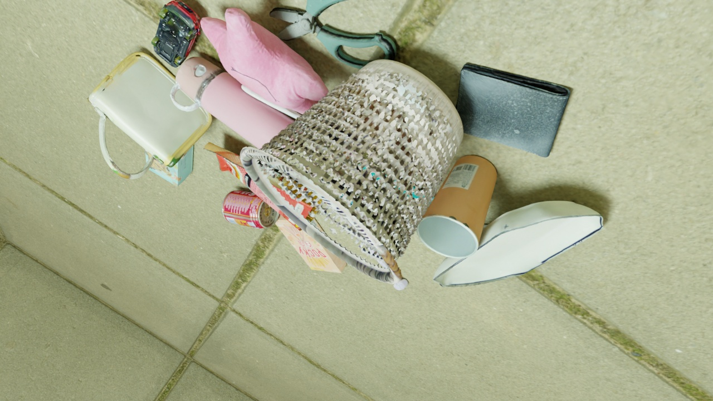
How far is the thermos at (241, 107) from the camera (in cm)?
75.5
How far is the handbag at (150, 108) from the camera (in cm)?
81.8
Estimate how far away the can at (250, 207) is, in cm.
98.5
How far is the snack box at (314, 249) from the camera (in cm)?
101.9
